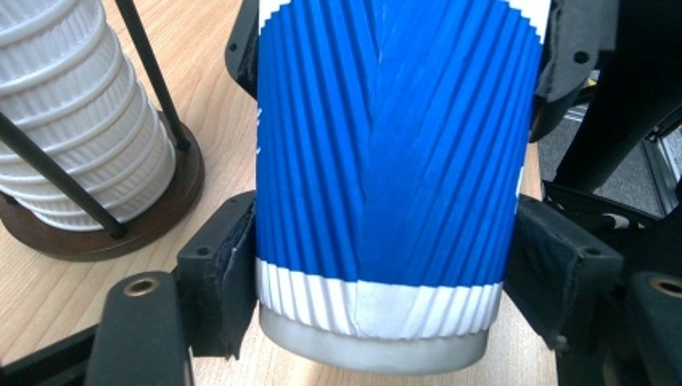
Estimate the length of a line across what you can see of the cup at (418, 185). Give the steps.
Real size ≈ 5.0 cm
Edge pixels: (258, 184), (517, 187)
Size in pixels = √((517 − 258)² + (187 − 184)²) = 259 px
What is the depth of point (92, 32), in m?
0.129
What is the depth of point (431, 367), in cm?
6.2
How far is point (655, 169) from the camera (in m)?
1.199
